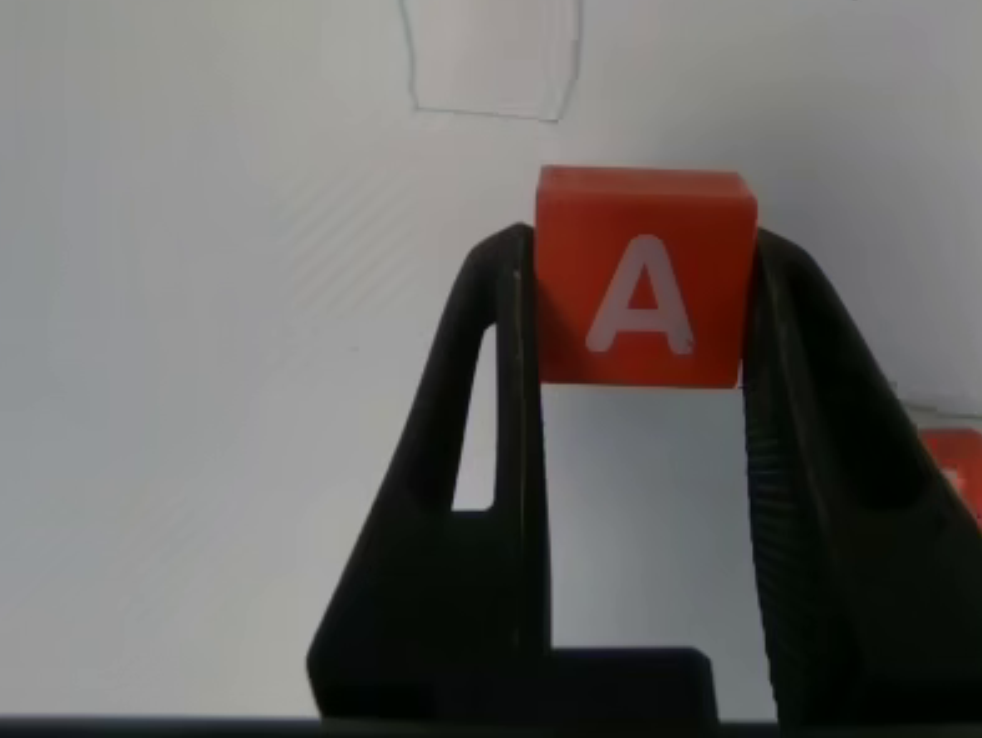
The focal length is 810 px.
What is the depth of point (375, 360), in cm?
23.5
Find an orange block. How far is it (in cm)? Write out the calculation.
Position in the image: (641, 230)
Edges: (640, 385), (648, 171)
Apparent size = √((648 - 640)² + (385 - 171)²) = 214 px
Real size ≈ 3.0 cm
Distance from the camera = focal length · real size / apparent size = 810 · 3.0 / 214 = 11.4 cm
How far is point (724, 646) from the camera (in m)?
0.26
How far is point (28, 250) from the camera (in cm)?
22.5
